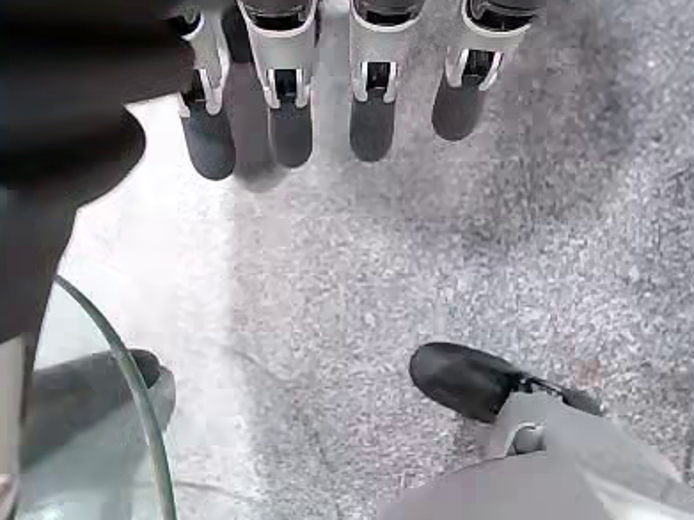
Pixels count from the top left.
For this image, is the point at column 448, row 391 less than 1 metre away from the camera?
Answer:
Yep
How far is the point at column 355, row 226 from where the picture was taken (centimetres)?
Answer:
62.6
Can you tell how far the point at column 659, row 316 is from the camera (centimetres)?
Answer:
58.2
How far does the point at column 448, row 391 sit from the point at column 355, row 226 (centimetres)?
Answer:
20.4
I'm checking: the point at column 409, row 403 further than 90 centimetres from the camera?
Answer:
Nope
